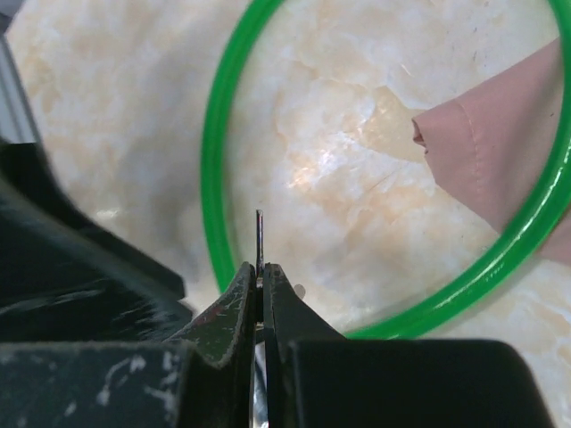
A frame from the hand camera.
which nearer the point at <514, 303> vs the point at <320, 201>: the point at <514, 303>
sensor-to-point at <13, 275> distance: 0.116 m
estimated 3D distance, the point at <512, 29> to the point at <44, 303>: 0.206 m
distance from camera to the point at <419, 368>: 0.033 m
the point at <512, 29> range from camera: 0.163 m
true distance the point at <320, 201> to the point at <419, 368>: 0.171 m
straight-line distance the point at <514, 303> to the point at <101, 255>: 0.160 m
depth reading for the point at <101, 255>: 0.127 m
